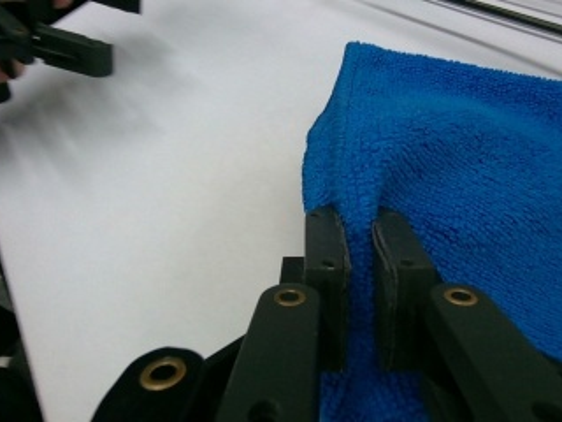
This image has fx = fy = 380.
<question>Tell me the distance between the camera and the blue towel at pixel (x=510, y=167).</question>
<answer>13.1 centimeters</answer>
<question>Depth of the spot at pixel (x=16, y=145) from the viewer?</question>
<answer>32.5 centimeters</answer>
<question>Estimate depth: the spot at pixel (x=480, y=196).</question>
<answer>12.6 centimeters</answer>
